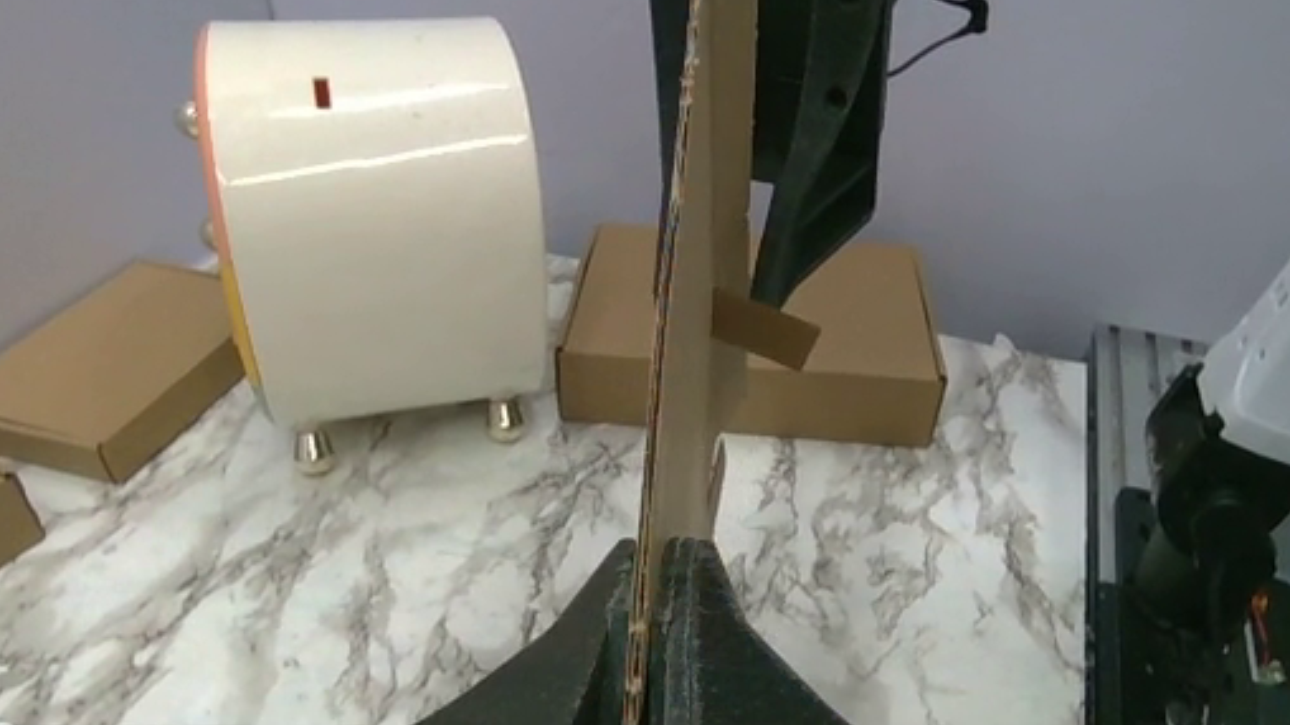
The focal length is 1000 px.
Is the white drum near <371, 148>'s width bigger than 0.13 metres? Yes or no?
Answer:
Yes.
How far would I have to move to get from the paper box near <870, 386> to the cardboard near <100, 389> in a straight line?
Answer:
0.511 metres.
